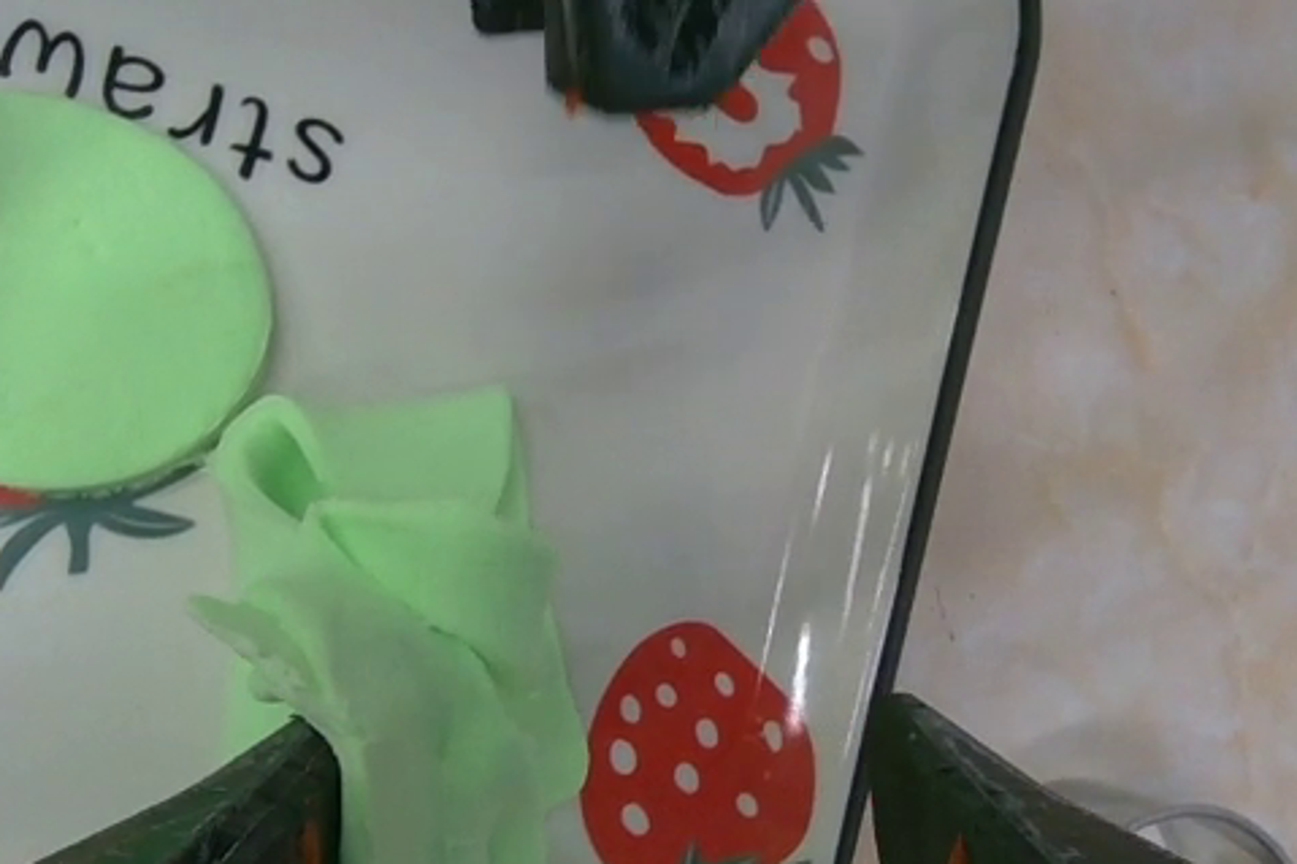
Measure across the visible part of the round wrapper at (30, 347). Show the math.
Physical size ~ 6.2 cm
Edge pixels: (7, 486), (71, 104)
Size in pixels = sqrt((71 - 7)**2 + (486 - 104)**2) = 387 px
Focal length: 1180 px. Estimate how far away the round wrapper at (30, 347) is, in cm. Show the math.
Distance from the camera = focal length * physical size / size in pixels = 1180 * 6.2 / 387 = 18.9 cm
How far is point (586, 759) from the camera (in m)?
0.218
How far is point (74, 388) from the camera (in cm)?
18.4
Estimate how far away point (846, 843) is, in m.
0.225
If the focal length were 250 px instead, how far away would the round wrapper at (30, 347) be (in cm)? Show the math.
Distance from the camera = focal length * physical size / size in pixels = 250 * 6.2 / 387 = 4.0 cm
